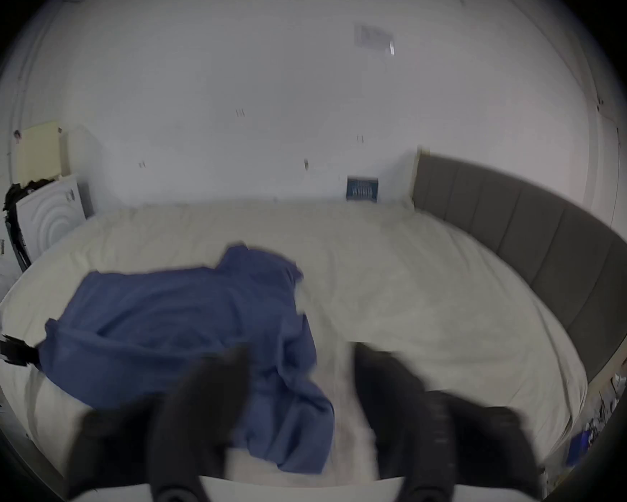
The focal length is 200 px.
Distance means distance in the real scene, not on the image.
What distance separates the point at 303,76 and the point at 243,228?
807 millimetres

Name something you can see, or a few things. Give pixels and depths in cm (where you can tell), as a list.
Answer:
- shirt (167,316): 30.1 cm
- grey padded headboard (542,247)

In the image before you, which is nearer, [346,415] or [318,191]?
[346,415]

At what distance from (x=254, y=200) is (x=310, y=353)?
838 millimetres

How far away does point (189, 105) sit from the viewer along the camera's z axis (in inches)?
29.54

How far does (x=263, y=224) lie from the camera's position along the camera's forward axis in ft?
2.224

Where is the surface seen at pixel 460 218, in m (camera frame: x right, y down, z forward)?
(0.549, -0.122, 0.635)

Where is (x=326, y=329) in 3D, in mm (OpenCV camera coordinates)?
(22, 130, 321)

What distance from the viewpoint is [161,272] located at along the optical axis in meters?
0.410

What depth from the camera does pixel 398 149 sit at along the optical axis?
3.205 ft

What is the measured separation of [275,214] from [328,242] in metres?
0.302

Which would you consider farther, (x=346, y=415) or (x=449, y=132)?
(x=449, y=132)

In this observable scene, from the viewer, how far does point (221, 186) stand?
991 millimetres

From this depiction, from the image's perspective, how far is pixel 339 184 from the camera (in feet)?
3.458

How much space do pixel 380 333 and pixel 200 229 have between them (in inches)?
25.03

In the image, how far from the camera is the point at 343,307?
365mm

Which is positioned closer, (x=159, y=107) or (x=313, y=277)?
(x=313, y=277)

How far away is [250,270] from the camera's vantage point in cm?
40.4
